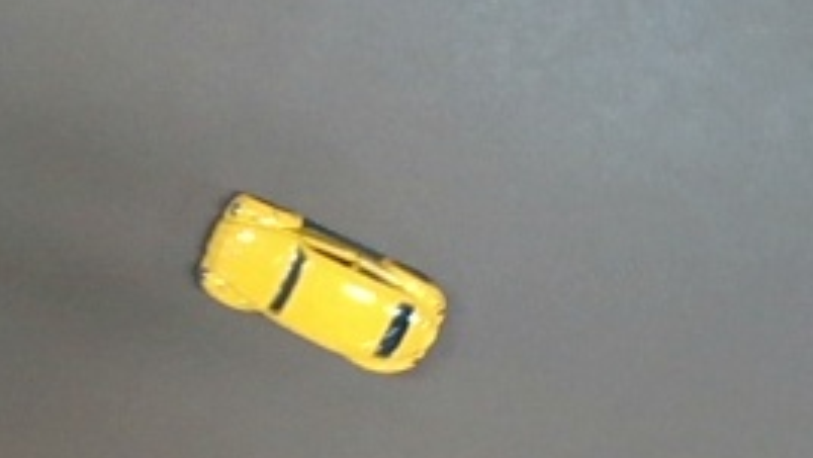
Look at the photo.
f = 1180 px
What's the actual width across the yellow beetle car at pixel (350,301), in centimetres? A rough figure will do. 4 centimetres.
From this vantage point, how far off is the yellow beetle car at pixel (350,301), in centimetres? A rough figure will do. 49 centimetres.
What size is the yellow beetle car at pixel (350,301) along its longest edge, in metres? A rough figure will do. 0.10 metres.
